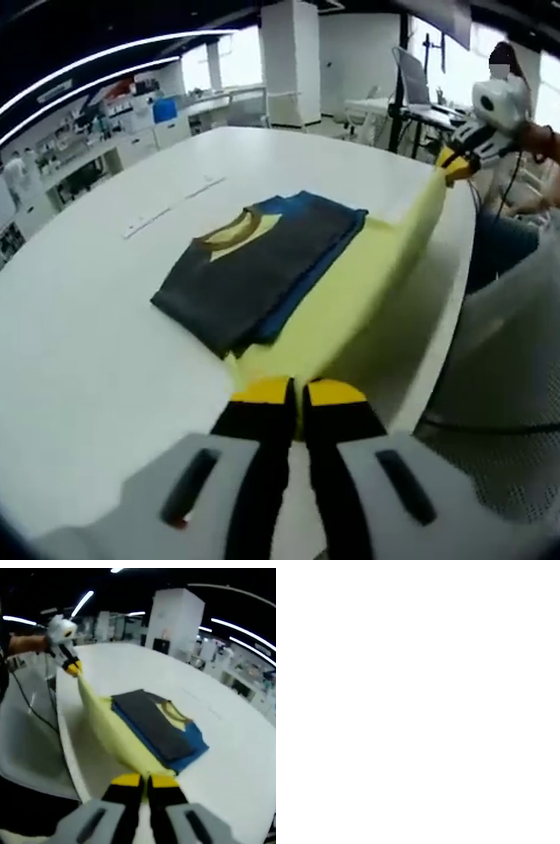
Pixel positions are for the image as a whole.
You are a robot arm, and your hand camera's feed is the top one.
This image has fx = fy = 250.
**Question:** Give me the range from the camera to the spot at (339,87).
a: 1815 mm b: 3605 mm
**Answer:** b

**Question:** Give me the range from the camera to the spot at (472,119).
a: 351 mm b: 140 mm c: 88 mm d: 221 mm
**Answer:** d

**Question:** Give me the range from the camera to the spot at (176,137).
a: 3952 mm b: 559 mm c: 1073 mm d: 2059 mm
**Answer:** d

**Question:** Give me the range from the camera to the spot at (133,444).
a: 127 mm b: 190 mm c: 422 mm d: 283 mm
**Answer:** b

